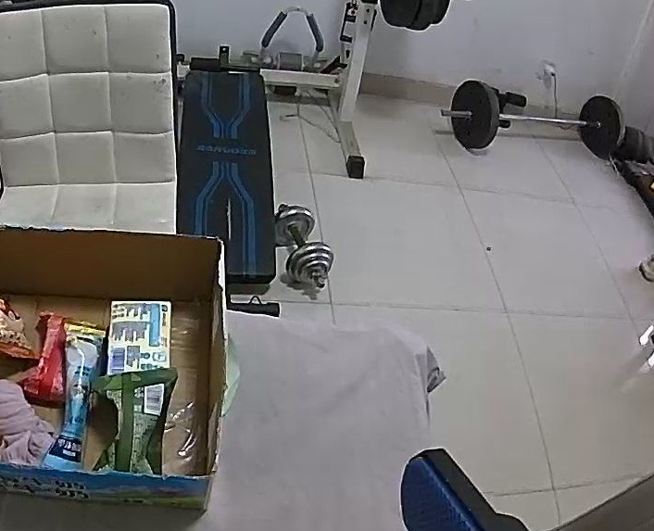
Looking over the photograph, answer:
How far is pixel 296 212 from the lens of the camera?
7.093ft

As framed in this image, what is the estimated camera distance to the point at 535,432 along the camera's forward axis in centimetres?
186.1

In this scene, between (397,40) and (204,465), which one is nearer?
(204,465)

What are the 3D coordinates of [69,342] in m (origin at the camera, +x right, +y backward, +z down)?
(-0.275, -0.567, 0.084)

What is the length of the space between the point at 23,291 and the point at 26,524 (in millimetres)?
299

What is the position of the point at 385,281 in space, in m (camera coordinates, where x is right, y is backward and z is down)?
(0.226, -2.172, 0.058)

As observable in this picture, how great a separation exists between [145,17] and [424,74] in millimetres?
2052

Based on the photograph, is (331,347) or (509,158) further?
(509,158)

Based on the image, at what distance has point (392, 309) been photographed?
2.08 meters

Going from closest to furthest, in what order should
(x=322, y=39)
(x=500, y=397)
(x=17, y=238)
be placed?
(x=17, y=238)
(x=500, y=397)
(x=322, y=39)

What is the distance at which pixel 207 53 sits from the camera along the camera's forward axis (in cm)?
254.9

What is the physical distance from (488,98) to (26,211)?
2.31 m

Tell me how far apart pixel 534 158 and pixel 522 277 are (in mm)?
1029

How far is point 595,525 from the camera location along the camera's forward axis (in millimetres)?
906

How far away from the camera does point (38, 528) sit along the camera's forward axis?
47.1 cm

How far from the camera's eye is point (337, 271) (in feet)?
7.06

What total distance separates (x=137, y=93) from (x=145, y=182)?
0.25 m

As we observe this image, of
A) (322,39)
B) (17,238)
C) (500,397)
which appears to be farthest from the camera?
(322,39)

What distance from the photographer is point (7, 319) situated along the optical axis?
565mm

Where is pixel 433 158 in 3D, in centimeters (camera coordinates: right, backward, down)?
(55.3, -283.2, -53.3)

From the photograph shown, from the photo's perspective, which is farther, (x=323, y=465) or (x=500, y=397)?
(x=500, y=397)

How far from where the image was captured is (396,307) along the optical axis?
6.876 ft

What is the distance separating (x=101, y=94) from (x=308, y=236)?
1190 mm
